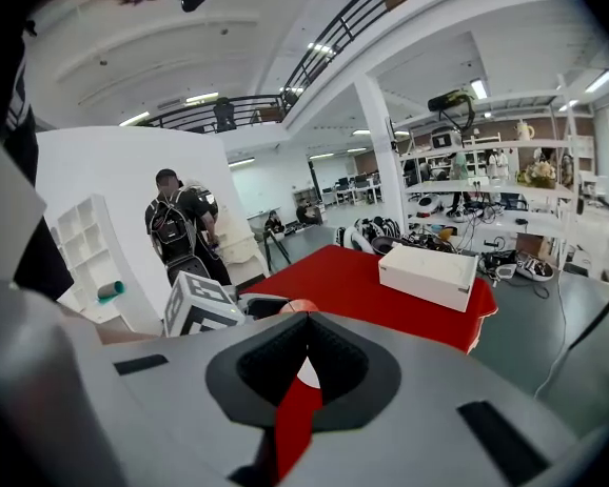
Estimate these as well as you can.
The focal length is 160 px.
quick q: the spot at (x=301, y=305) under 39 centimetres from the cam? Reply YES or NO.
YES
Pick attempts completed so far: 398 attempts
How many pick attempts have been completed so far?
So far, 398 pick attempts have been completed.
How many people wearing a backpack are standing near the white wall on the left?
There is one person wearing a backpack there.
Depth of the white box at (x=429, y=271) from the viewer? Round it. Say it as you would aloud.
thirty-two centimetres
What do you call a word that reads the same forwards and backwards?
A palindrome
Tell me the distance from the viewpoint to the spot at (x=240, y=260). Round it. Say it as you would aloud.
one hundred seventy-two centimetres
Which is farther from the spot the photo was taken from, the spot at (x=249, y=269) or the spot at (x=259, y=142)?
the spot at (x=259, y=142)
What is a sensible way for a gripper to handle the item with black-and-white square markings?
Hold it gently by opposite sides and avoid scratching its printed markings.
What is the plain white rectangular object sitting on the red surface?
A white box
